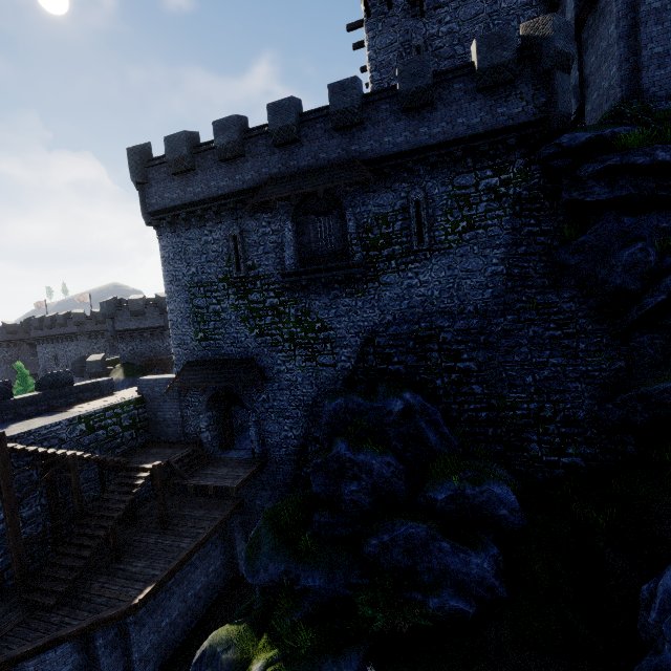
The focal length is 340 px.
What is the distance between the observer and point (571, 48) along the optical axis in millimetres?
12570

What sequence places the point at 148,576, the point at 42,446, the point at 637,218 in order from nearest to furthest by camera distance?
1. the point at 637,218
2. the point at 148,576
3. the point at 42,446

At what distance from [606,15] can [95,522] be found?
1137 inches

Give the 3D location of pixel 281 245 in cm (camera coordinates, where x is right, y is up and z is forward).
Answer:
(-272, 452, 1691)

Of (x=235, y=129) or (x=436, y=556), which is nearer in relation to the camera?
(x=436, y=556)

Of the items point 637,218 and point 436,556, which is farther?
point 637,218

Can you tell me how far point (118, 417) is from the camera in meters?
18.6

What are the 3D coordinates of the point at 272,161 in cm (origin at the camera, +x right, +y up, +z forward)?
(-307, 840, 1625)

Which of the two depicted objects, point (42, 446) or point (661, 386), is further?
point (42, 446)

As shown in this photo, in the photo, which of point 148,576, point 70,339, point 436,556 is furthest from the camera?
point 70,339

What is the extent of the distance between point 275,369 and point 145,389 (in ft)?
28.9

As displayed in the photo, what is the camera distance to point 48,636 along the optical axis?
36.4ft

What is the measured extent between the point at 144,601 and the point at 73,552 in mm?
3721

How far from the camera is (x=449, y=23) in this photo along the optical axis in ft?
61.6

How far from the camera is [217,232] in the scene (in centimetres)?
1794

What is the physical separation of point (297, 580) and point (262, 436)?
750 centimetres

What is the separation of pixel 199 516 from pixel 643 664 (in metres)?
17.2

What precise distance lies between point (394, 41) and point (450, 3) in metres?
3.31

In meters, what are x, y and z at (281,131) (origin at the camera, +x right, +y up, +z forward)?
(-2.50, 9.43, 15.52)

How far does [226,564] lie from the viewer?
1806cm

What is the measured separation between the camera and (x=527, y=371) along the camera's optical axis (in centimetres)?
1353

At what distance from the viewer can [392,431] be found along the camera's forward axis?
1331cm

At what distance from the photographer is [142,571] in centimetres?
1371
